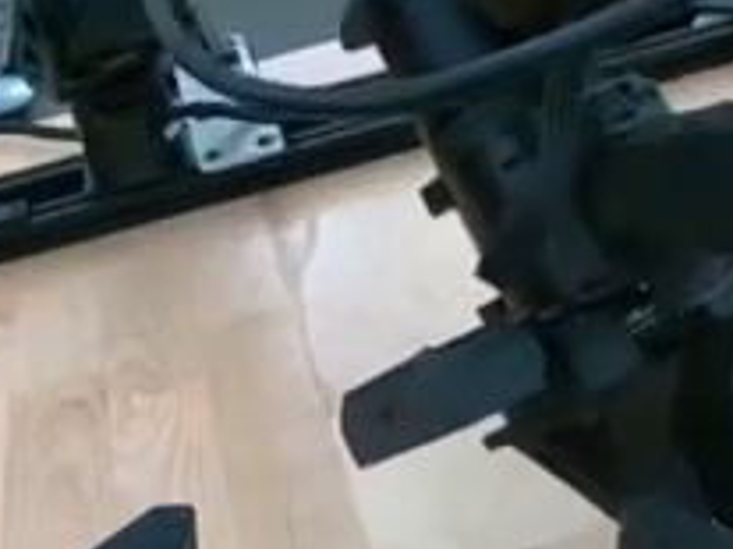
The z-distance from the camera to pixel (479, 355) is 28 cm.
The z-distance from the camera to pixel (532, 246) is 30 cm.
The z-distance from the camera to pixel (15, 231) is 61 cm.
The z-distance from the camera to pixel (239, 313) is 53 cm.
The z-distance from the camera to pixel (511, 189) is 30 cm.
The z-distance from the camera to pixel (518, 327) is 30 cm.
